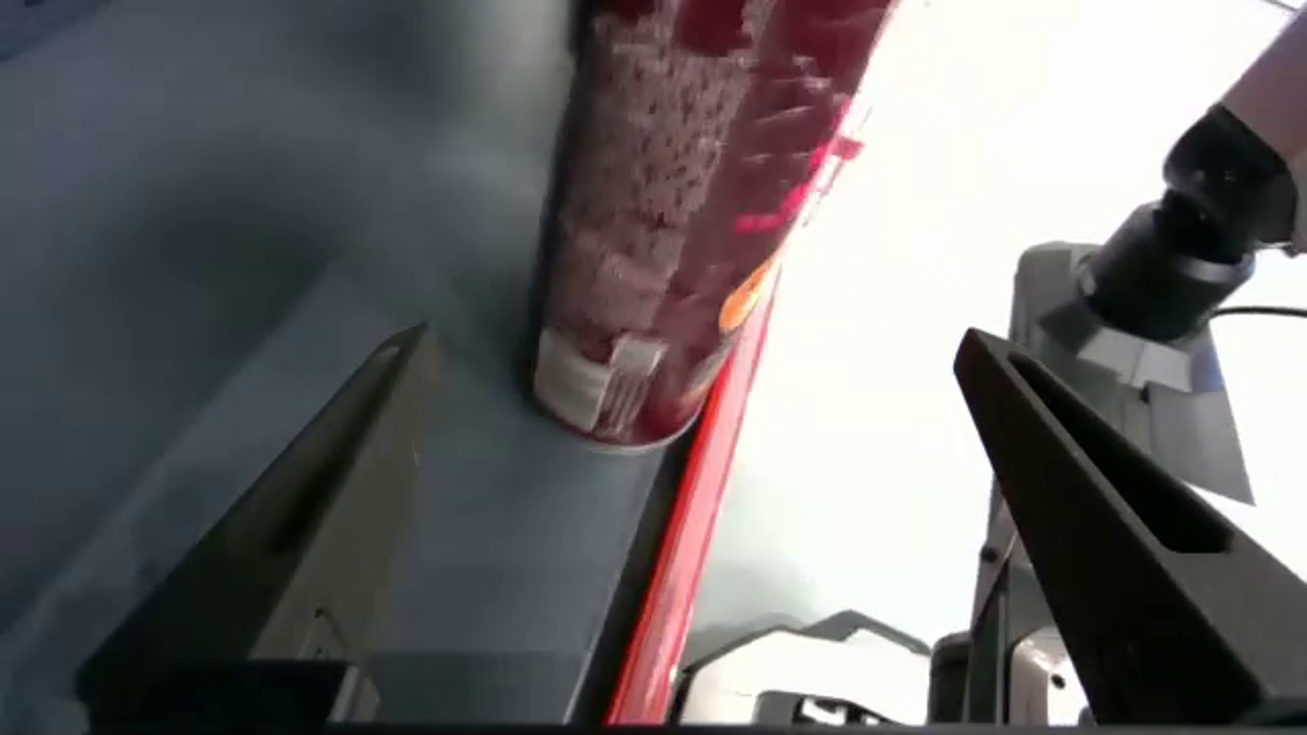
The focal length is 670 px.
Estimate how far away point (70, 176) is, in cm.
23.7
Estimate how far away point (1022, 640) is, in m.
0.364
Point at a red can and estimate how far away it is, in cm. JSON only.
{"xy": [719, 78], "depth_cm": 11.5}
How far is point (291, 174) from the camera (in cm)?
25.9
